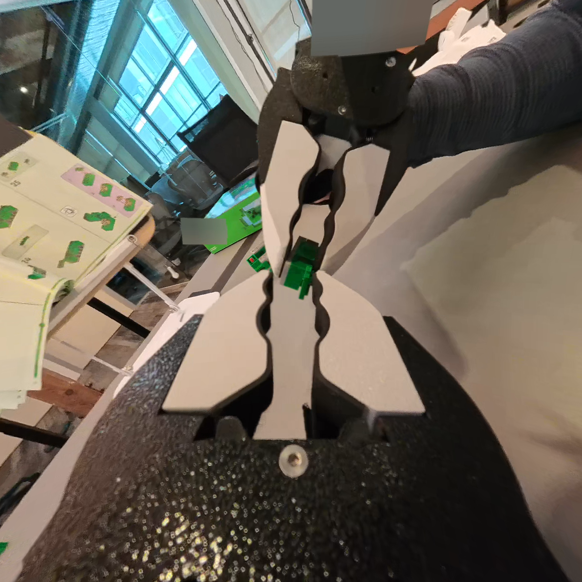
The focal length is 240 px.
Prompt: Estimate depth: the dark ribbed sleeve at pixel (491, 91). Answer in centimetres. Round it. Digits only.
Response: 20

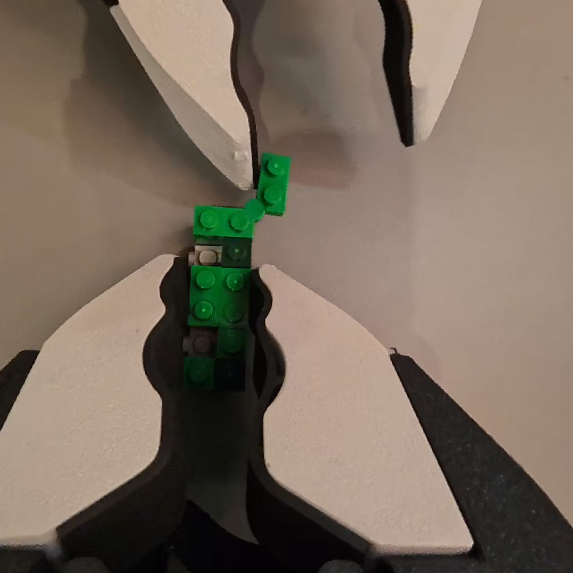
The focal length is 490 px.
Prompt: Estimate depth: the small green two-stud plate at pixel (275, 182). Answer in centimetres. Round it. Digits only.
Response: 14

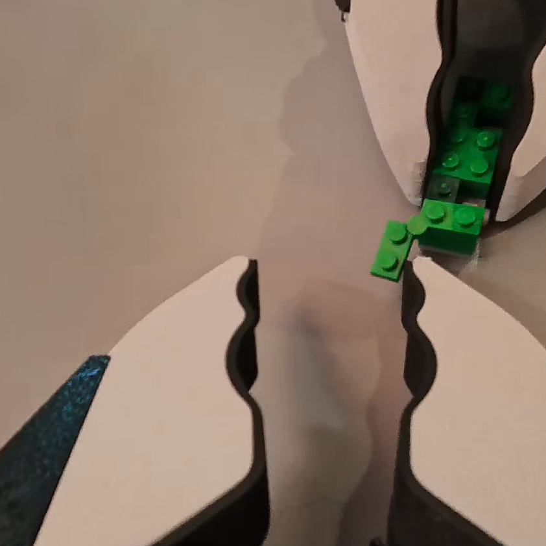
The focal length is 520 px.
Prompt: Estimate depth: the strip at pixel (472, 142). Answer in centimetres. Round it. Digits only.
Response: 14

